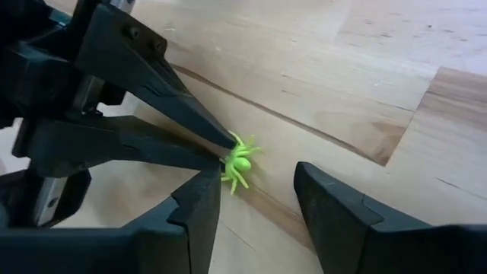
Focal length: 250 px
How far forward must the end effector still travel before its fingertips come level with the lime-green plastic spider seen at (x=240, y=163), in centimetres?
Looking down the gripper's axis, the fingertips are behind the lime-green plastic spider seen at (x=240, y=163) by 1.5 cm.
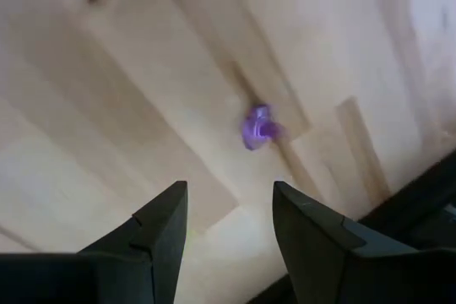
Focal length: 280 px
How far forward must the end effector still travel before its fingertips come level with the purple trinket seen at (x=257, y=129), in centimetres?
Looking down the gripper's axis, the fingertips are behind the purple trinket seen at (x=257, y=129) by 4.2 cm.
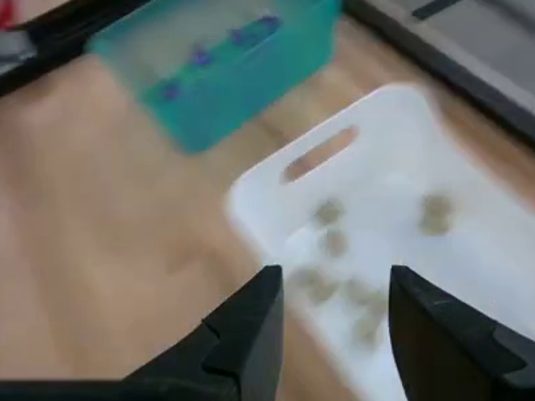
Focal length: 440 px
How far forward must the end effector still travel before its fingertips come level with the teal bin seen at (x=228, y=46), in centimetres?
Looking down the gripper's axis, the fingertips are behind the teal bin seen at (x=228, y=46) by 36.9 cm.
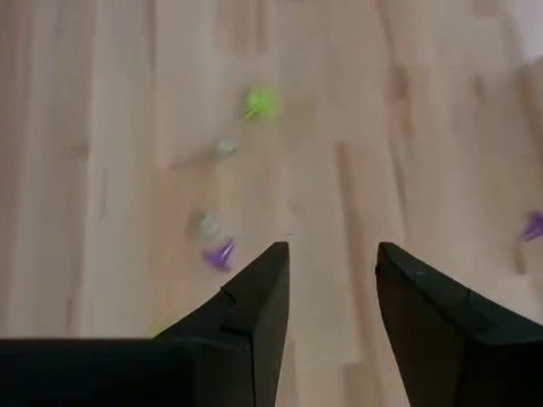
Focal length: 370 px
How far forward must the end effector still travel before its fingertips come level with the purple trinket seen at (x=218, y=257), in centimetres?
Looking down the gripper's axis, the fingertips are behind the purple trinket seen at (x=218, y=257) by 12.3 cm.
